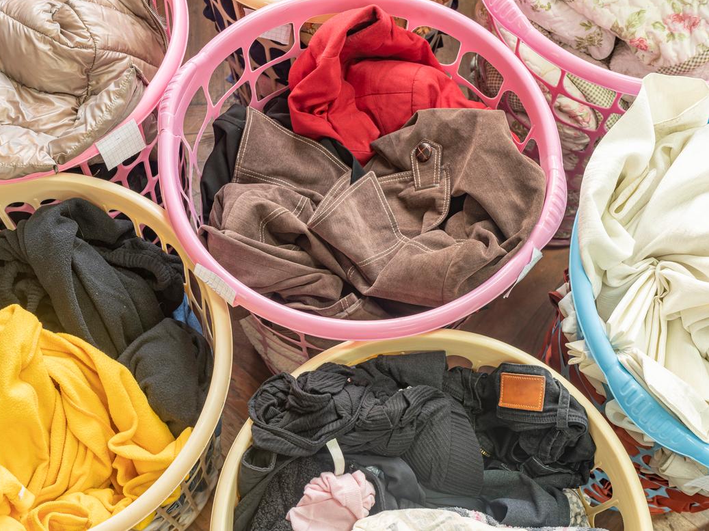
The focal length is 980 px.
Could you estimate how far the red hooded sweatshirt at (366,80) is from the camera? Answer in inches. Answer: around 45.3 inches
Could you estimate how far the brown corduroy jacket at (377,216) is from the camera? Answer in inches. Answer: around 42.3 inches
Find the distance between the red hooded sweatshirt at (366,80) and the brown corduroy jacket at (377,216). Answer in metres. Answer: around 0.179 metres
